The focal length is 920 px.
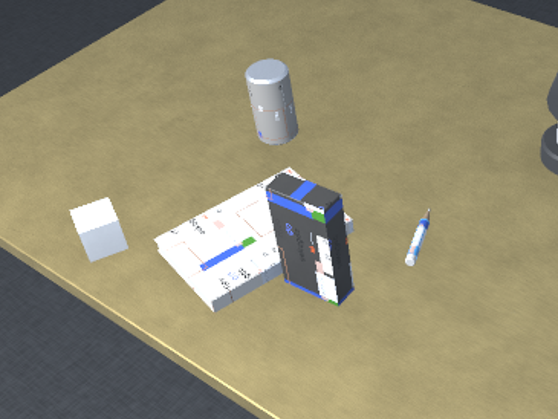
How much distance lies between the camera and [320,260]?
115.3cm

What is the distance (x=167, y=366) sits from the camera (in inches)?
89.23

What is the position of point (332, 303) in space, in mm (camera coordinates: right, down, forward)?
(70, 123, 1197)

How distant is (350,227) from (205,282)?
217 millimetres

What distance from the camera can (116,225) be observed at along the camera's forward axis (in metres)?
1.308

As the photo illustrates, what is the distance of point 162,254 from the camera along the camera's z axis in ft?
4.324

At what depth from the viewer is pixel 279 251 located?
1203 millimetres

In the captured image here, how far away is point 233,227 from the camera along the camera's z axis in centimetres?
130.6

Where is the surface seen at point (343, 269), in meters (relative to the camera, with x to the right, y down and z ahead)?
(0.082, 0.077, 1.169)

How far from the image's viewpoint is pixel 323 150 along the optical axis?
4.738ft

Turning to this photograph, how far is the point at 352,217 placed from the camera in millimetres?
1318

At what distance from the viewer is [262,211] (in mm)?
1321

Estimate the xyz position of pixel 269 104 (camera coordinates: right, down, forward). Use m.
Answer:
(-0.013, -0.159, 1.416)
